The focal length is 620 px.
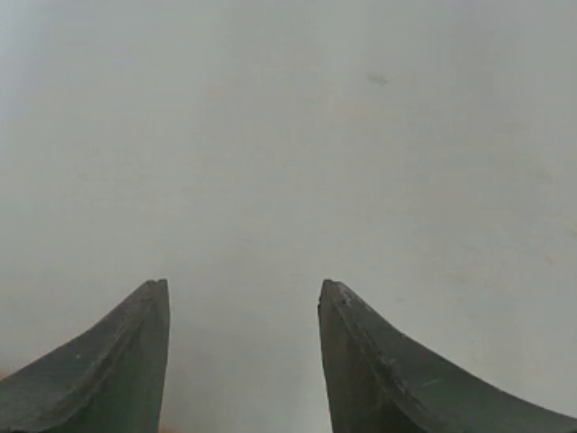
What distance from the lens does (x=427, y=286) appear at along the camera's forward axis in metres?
0.399

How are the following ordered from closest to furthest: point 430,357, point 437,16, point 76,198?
point 430,357 → point 76,198 → point 437,16

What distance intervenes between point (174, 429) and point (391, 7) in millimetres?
395

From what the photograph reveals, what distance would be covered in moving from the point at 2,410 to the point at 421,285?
349 millimetres

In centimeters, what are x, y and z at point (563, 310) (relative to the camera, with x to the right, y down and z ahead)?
(16.5, 5.7, 38.0)

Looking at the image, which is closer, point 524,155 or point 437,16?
point 524,155

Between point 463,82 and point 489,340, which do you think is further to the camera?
point 463,82

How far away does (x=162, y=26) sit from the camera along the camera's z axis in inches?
22.70

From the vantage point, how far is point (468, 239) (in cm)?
41.5

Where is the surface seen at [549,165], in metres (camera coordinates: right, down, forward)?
(0.180, -0.035, 0.440)

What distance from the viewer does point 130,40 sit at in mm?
572

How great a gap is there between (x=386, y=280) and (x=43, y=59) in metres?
0.390

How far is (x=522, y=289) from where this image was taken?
0.391 m

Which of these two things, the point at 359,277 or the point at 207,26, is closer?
the point at 359,277

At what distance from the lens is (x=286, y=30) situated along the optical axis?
551 mm

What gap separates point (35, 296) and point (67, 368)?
37.2cm

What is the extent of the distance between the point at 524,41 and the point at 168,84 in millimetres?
294

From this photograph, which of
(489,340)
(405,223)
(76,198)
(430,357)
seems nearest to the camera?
(430,357)

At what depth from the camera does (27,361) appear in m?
0.402

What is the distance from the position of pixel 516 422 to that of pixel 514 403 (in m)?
0.012

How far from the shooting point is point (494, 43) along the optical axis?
0.511m

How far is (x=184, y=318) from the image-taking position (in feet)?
1.334

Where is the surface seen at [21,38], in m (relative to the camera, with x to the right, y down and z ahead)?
(-0.264, -0.176, 0.595)
